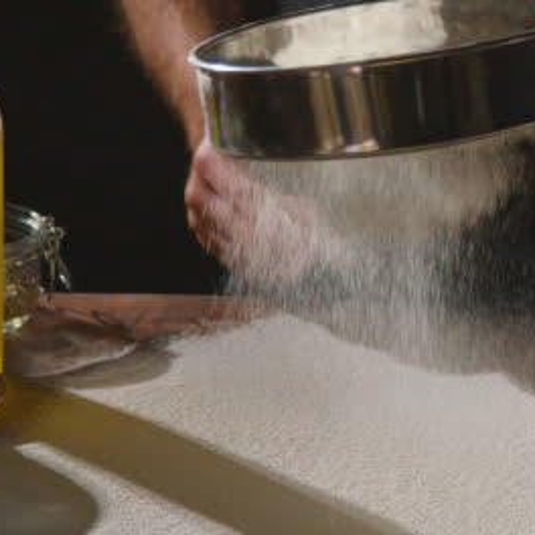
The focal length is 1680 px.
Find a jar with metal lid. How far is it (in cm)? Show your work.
Position in the image: (31, 264)
Opposite edges: (19, 329), (33, 211)
Size in pixels = √((33 - 19)² + (329 - 211)²) = 119 px
Real size ≈ 9.0 cm
Distance from the camera = focal length · real size / size in pixels = 1680 · 9.0 / 119 = 127.1 cm
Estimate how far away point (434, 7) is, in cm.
105.8
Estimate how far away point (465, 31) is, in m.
1.060
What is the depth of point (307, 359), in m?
1.243
